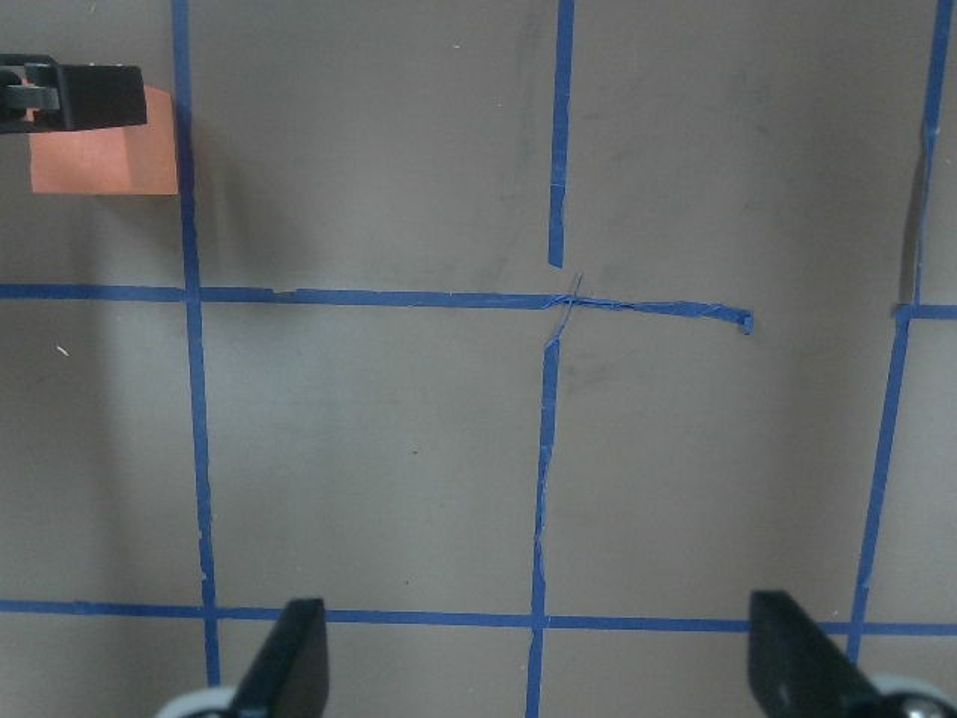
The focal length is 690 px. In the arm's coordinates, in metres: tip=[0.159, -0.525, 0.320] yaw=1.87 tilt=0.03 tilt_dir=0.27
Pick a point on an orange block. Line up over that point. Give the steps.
Orange block: pixel (117, 160)
Spot straight below the gripper: (503, 383)
Offset right in the picture ~ -0.219 m
Offset up in the picture ~ 0.145 m
Picture right, in the arm's axes = (cos(yaw), sin(yaw)) = (cos(1.87), sin(1.87)) = (-0.295, 0.956)
Picture up, in the arm's axes = (-sin(yaw), cos(yaw)) = (-0.956, -0.295)
Move = offset right * picture right + offset up * picture up = -0.219 * (-0.295, 0.956) + 0.145 * (-0.956, -0.295) = (-0.074, -0.252) m
Target = tip + move = (0.159, -0.525) + (-0.074, -0.252) = (0.085, -0.777) m
Distance to move = sqrt((-0.074)**2 + (-0.252)**2) = 0.263 m
Lined up before the move (within 0.02 m)? 0.263 >= 0.02, so no
